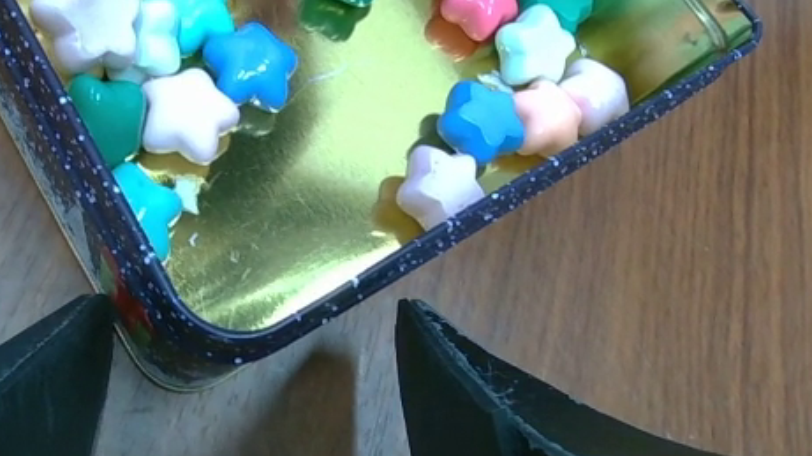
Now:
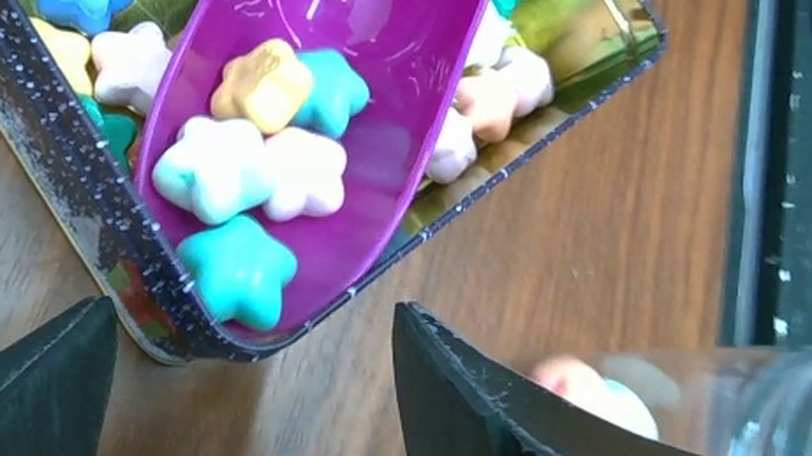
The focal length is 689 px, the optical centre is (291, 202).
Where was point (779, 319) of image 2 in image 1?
out of view
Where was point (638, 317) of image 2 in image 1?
out of view
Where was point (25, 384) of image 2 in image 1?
on the gripper
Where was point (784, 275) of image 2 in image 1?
out of view
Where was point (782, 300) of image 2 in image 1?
out of view
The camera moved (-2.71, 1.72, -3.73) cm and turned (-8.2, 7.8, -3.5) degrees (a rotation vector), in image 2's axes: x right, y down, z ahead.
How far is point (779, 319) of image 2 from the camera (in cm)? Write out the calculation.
Match in image 1: out of view, so can't triangulate
Depth ~ 28.2 cm
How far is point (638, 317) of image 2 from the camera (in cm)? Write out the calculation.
Match in image 1: out of view, so can't triangulate
Depth ~ 24.9 cm
